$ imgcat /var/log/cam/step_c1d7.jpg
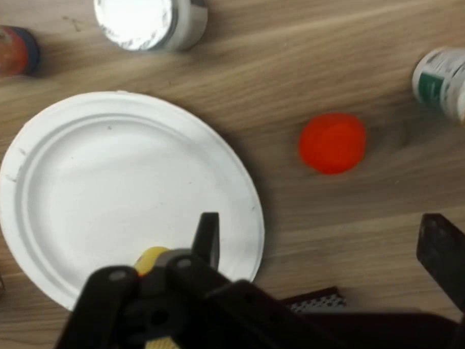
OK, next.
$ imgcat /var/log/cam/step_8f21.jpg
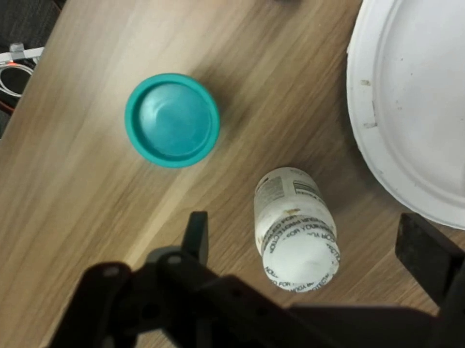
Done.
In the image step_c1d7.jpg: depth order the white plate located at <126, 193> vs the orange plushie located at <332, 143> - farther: white plate
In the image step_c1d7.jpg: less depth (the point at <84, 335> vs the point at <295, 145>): point at <84, 335>
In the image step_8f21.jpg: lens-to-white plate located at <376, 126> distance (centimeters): 22
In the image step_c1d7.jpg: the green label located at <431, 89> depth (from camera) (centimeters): 22
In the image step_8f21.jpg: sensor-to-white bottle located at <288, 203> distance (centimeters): 19
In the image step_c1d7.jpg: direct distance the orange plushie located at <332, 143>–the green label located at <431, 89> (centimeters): 7
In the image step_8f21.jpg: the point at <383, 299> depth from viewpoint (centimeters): 29
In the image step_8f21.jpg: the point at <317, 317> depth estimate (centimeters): 9
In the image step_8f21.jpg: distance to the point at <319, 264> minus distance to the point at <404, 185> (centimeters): -5
